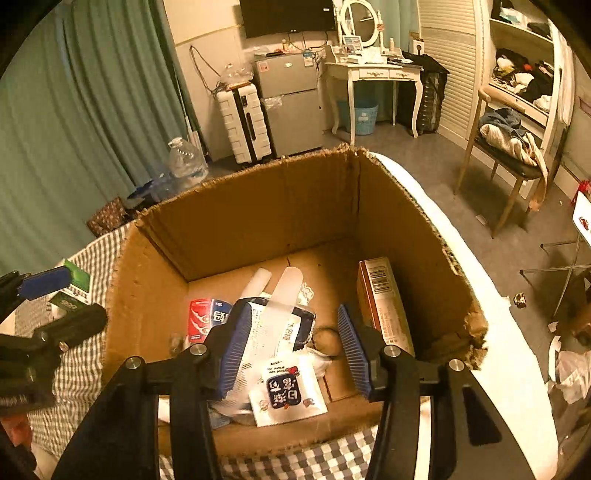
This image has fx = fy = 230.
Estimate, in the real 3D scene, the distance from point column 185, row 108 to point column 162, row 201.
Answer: ~0.80m
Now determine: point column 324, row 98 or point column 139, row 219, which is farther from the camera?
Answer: point column 324, row 98
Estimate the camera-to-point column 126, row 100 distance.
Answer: ~1.17m
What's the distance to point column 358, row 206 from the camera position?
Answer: ~0.27m
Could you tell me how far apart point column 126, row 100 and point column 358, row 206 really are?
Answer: ~2.07m
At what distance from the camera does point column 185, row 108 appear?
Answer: ~1.44m
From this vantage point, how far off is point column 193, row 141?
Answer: ~1.62m
